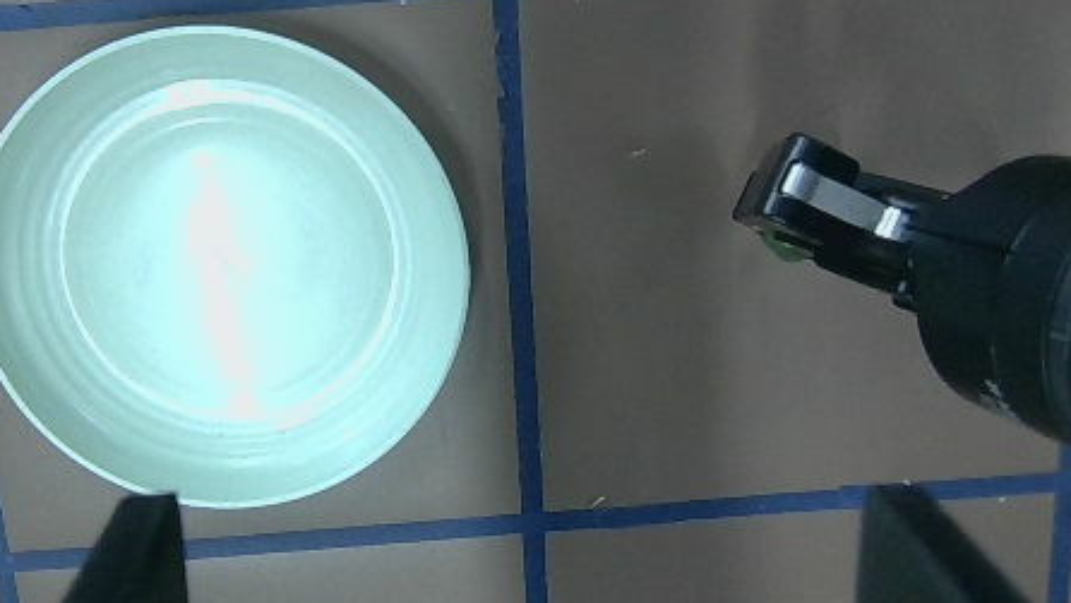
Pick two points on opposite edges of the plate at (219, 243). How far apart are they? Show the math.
True size ≈ 19.5 cm
Opposite edges: (217, 27), (217, 505)
Size in the image = 505 - 27 = 478 px
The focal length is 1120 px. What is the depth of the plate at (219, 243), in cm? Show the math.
Distance from the camera = focal length · true size / size in the image = 1120 · 19.5 / 478 = 45.7 cm
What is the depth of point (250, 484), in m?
0.470
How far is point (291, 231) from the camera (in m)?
0.458
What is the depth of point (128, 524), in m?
0.133
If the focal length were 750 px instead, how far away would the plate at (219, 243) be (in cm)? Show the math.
Distance from the camera = focal length · true size / size in the image = 750 · 19.5 / 478 = 30.6 cm
